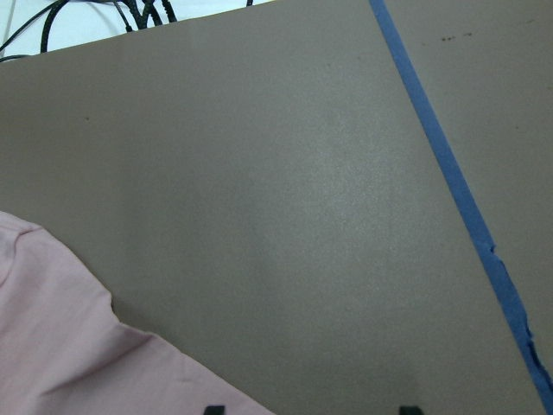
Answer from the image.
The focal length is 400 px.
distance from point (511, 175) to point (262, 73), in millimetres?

around 167 mm

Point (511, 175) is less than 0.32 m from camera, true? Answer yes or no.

yes

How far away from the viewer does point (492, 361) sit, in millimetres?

around 178 mm

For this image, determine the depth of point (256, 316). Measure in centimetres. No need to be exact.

around 20 cm

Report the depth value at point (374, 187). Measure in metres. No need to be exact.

around 0.22 m

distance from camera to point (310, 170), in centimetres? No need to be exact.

around 23 cm

